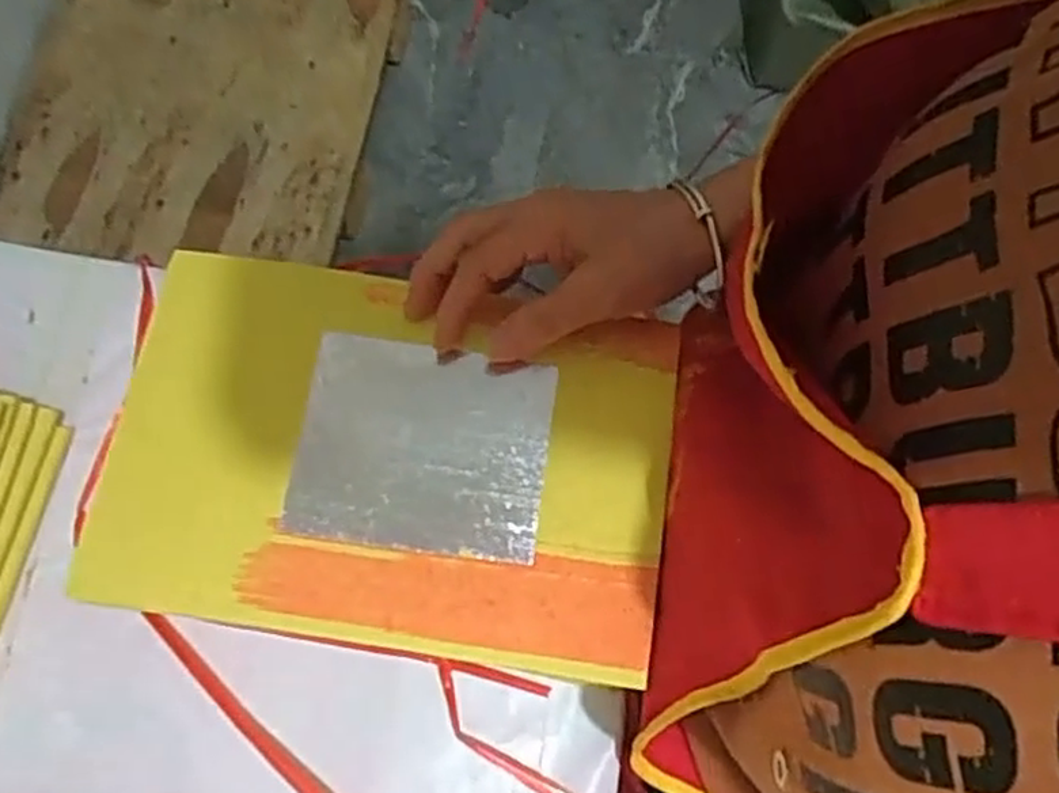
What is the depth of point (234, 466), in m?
0.373
